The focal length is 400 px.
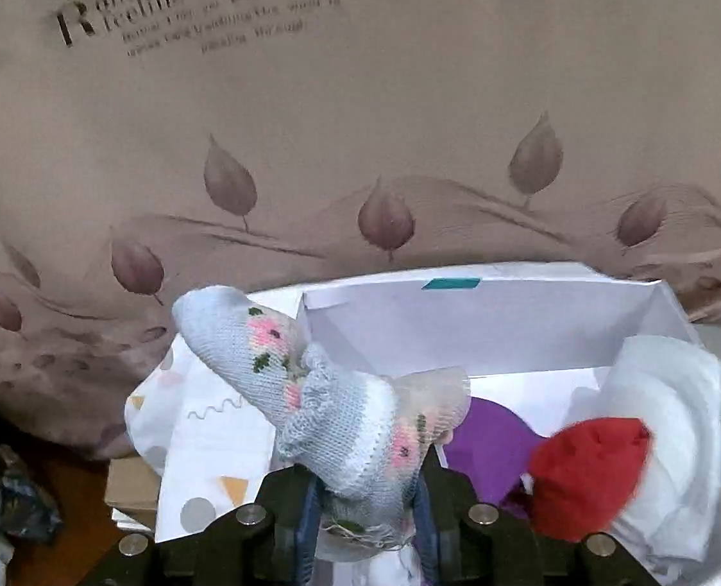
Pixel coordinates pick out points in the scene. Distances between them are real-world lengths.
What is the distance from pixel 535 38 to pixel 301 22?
0.589 feet

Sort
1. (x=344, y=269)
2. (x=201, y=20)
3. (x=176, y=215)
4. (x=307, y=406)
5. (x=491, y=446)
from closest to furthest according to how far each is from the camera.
(x=307, y=406) < (x=491, y=446) < (x=201, y=20) < (x=176, y=215) < (x=344, y=269)

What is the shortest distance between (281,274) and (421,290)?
9.12 inches

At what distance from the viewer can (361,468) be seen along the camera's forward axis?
0.091 meters

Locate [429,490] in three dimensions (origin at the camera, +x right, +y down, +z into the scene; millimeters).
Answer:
(17, 47, 86)

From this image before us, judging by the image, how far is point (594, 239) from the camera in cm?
40.4

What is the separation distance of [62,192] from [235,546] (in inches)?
16.59

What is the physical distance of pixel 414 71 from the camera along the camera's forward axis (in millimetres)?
280

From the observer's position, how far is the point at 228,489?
27.5 cm

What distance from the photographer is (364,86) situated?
0.293 meters

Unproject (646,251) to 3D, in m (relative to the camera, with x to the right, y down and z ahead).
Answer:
(0.357, -0.063, 0.403)

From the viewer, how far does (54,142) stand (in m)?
0.287

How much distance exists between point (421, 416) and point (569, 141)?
12.90 inches

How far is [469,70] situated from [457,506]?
30.9 cm

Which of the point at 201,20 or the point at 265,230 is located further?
the point at 265,230

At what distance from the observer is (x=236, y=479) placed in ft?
0.924

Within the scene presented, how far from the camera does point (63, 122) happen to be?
0.276 metres

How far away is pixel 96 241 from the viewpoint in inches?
14.64

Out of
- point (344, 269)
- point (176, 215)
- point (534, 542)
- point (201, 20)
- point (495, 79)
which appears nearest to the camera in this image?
point (534, 542)

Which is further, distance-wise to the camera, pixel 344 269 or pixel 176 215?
pixel 344 269

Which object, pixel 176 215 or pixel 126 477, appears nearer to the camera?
pixel 176 215

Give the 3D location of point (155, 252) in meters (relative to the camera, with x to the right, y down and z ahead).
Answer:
(-0.235, -0.051, 0.411)

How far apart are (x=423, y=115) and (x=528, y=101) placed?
9.3 cm
